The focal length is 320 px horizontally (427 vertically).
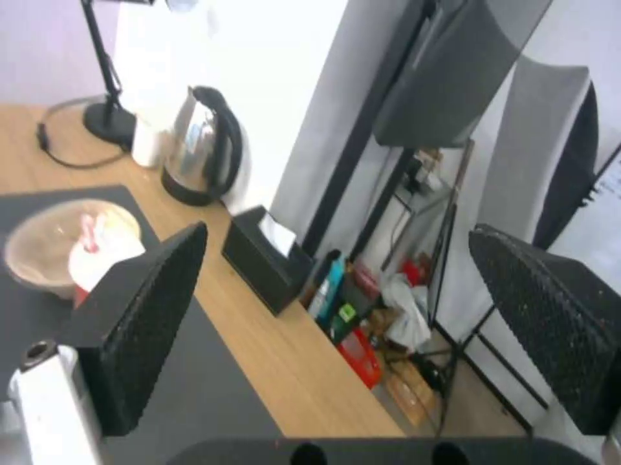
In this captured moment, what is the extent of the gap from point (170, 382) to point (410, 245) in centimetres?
196.6

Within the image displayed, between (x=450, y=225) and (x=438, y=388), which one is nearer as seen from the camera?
(x=438, y=388)

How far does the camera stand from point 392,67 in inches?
29.54

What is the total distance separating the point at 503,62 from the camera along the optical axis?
3.429 feet

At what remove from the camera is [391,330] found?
6.278 ft

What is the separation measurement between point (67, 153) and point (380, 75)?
791 millimetres

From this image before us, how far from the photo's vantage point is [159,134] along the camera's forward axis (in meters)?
0.86

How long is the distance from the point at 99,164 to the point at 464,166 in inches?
91.99

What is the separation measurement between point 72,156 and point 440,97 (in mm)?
895

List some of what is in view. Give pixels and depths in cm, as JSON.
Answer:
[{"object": "cup lid", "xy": [105, 244], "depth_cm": 41.4}, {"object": "bowl", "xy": [46, 248], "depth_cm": 55.1}]

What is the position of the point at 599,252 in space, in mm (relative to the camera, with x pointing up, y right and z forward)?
(-91, 1721, 1859)

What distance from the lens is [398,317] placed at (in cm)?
196.0

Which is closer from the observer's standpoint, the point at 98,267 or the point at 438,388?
the point at 98,267

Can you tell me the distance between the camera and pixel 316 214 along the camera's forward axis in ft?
3.05

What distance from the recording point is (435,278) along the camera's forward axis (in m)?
2.60

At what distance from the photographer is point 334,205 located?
911 mm

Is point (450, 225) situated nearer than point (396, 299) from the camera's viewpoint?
No

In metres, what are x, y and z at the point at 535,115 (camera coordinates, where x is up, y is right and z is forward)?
(0.360, 0.924, 1.286)
